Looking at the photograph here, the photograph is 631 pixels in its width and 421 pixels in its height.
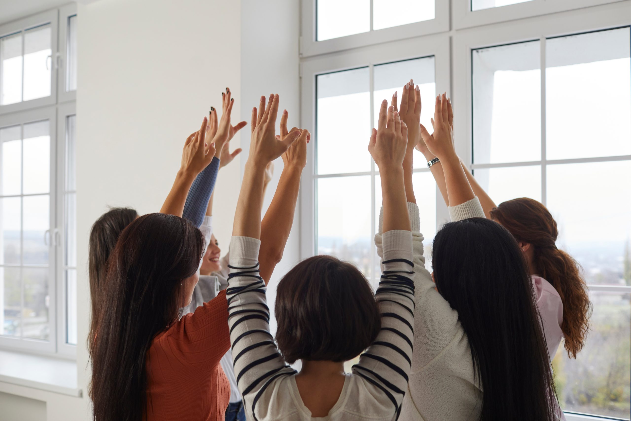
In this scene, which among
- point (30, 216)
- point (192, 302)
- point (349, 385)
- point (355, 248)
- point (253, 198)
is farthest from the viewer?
point (30, 216)

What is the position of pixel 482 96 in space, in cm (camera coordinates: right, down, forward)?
(73, -50, 200)

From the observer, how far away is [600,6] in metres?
1.76

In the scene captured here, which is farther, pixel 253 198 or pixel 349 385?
pixel 253 198

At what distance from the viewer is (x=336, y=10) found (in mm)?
2352

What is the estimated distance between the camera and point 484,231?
94 centimetres

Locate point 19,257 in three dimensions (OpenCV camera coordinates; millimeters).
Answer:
(-2233, 353, 3480)

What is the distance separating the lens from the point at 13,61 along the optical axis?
3.54 meters

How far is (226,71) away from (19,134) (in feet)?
7.52

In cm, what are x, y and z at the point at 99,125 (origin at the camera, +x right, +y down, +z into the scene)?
(-124, -48, 264)

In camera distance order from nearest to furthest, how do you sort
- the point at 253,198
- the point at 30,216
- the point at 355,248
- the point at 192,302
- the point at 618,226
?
the point at 253,198 < the point at 192,302 < the point at 618,226 < the point at 355,248 < the point at 30,216

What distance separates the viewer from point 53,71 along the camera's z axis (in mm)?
3332

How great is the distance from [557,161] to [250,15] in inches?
59.2

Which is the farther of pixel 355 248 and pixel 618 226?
pixel 355 248

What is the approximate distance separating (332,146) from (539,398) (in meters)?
1.67

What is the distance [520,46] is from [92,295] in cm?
186

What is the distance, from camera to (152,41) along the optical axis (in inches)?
95.5

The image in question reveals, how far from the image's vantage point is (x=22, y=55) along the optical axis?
3469 mm

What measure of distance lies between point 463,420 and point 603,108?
4.82 feet

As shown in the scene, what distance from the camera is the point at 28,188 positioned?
3469 mm

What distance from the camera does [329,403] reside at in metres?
0.78

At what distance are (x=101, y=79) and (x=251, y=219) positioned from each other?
2.18m

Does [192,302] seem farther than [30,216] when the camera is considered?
No
